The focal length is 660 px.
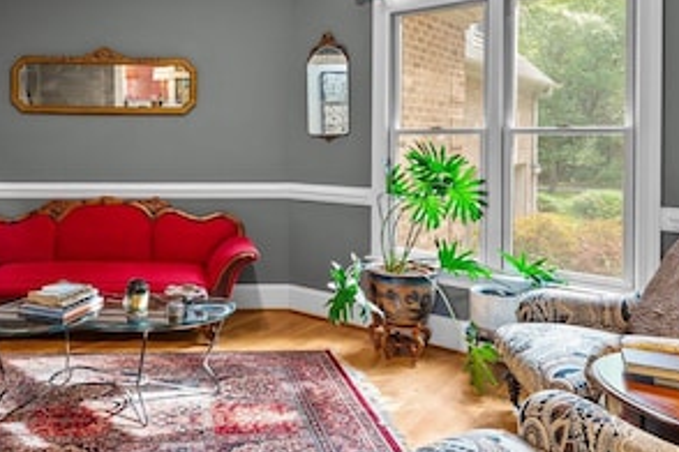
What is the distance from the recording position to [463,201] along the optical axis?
149 inches

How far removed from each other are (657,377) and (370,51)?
2.82 m

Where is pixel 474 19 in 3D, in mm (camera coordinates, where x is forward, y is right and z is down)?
(4077, 779, -1244)

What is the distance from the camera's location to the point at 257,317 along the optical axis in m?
4.71

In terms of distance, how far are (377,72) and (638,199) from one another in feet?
5.36

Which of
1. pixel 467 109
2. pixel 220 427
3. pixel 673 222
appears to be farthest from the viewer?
pixel 467 109

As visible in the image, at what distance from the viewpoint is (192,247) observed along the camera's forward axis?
4.48m

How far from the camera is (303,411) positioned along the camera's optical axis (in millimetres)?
3185

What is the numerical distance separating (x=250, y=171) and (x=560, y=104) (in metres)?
2.07

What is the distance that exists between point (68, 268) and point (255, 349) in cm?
126

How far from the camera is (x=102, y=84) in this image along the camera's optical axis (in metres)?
4.48

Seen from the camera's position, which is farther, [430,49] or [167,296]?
[430,49]

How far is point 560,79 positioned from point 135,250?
2823 millimetres

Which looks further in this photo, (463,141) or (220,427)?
(463,141)

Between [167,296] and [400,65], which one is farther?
[400,65]

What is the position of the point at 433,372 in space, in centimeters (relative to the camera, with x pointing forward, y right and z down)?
(385, 45, 76)

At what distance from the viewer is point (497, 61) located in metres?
4.00

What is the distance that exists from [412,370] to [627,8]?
2.17 meters

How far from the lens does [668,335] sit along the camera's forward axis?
2998 millimetres

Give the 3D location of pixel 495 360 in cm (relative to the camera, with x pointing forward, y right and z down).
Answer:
(351, 70, 62)

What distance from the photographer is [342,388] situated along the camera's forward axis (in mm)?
3489

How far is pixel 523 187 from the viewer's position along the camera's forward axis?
4077 mm

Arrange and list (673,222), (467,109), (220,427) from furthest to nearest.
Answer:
1. (467,109)
2. (673,222)
3. (220,427)
